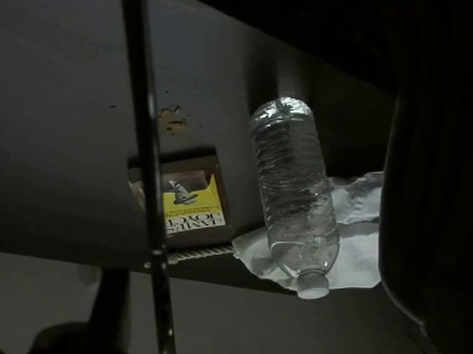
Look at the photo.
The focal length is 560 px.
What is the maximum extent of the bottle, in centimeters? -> 19.3
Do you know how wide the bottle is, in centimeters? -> 6.1
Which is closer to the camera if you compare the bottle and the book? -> bottle
